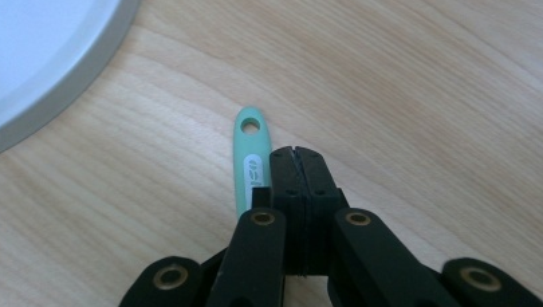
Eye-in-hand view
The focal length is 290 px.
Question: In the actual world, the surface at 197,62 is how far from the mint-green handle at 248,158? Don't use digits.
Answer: six centimetres

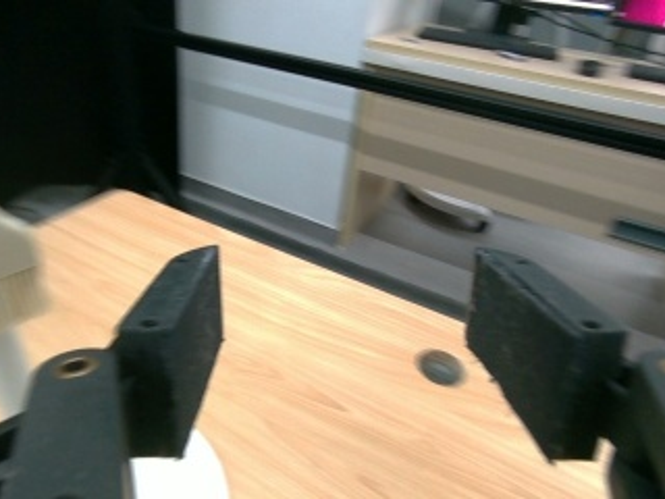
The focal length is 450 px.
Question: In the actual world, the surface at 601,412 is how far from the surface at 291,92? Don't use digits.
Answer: one hundred sixty-one centimetres

